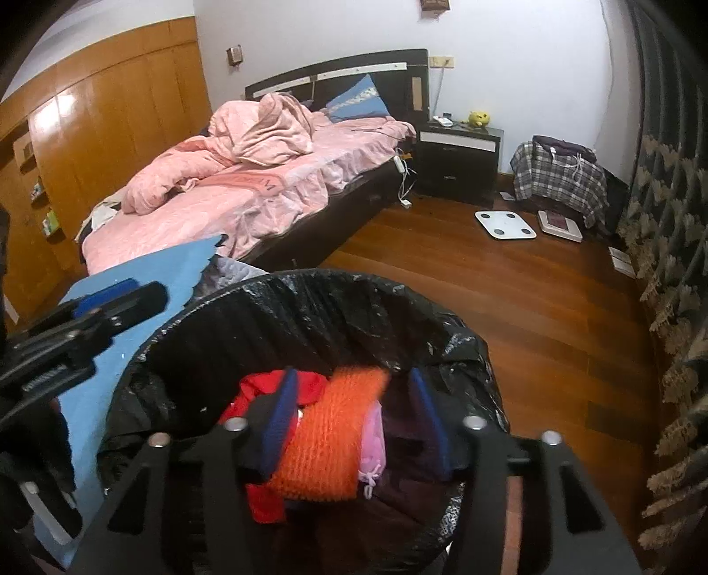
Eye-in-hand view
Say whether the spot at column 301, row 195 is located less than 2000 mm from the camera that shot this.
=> Yep
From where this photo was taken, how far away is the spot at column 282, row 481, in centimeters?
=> The camera is 21.0 cm from the spot at column 282, row 481.
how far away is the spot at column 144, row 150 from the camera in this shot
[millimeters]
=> It's about 2059 mm away.
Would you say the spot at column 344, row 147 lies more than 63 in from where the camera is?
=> Nope
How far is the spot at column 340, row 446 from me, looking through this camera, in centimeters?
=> I'd estimate 20.9 cm.
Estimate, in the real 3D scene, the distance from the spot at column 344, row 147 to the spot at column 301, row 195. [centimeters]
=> Looks like 39.4 cm.
